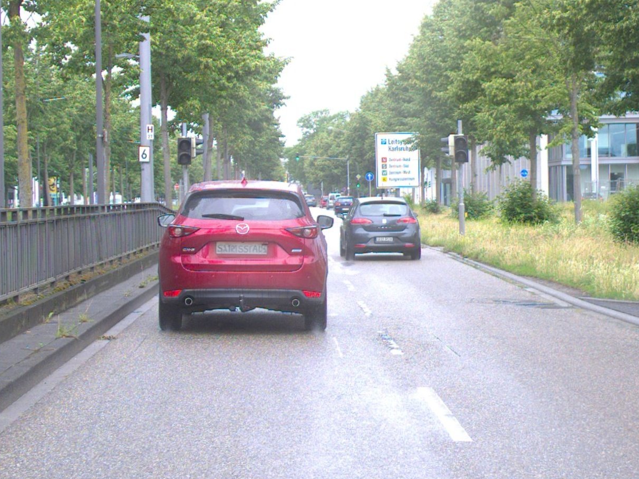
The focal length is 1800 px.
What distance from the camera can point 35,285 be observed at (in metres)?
18.4

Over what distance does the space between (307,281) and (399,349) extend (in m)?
1.37

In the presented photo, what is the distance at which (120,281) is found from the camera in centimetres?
2521

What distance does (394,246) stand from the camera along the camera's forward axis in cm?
4060

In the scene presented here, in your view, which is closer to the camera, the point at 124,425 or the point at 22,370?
the point at 124,425

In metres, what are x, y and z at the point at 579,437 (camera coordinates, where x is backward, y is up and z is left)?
(-11.44, -1.25, -1.65)

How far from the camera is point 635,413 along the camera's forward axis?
41.2 ft

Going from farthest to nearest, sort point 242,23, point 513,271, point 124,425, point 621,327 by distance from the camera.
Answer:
1. point 242,23
2. point 513,271
3. point 621,327
4. point 124,425

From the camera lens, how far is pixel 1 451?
1071 cm

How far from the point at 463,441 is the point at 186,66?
4182 cm

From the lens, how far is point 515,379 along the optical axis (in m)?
15.0

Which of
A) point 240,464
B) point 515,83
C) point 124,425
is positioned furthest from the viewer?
point 515,83

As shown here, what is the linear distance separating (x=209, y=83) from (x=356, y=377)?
40182mm

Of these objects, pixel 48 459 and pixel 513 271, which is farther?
pixel 513 271

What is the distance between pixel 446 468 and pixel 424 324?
11680mm

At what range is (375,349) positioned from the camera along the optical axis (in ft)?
58.3

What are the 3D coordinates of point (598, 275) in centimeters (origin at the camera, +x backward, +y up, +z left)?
(-2891, -57, -448)

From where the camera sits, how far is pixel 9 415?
40.2 feet

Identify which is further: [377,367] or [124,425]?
[377,367]

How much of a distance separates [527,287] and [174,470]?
68.0 feet

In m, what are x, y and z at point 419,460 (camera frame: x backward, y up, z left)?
(-10.45, -1.27, -0.58)

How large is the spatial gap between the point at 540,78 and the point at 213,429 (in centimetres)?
4932

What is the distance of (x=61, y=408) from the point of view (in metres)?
12.9
